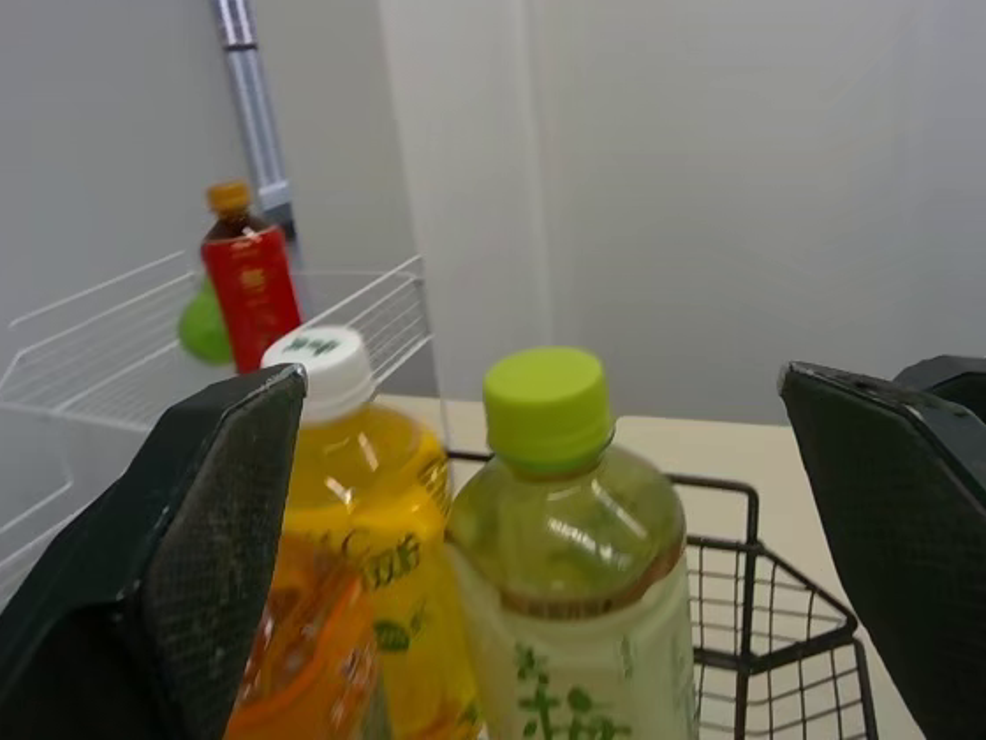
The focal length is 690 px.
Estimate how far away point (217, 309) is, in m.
0.518
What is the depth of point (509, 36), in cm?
103.6
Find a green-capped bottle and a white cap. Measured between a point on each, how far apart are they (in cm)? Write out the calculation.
Green-capped bottle: pixel (566, 532), depth ≈ 15.7 cm
White cap: pixel (331, 353), depth ≈ 18.1 cm
Offset across the image ≈ 7.1 cm
Depth offset = 18.1 - 15.7 = 2.4 cm
Straight-line distance = √(offset across the image² + depth offset²) = √(7.1² + 2.4²) = 7.5 cm
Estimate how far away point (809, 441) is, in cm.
9.4
